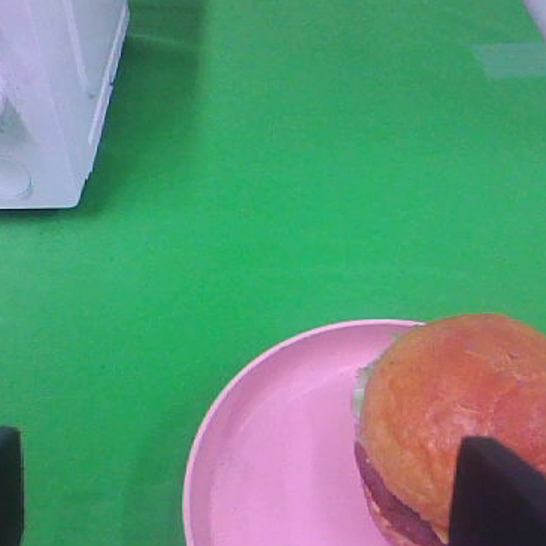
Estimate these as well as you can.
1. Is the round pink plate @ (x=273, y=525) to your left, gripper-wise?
no
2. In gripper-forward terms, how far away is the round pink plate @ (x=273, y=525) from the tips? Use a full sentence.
Ignoring sideways offset, the round pink plate @ (x=273, y=525) is ahead of the fingertips along the gripper's pointing direction by 205 mm.
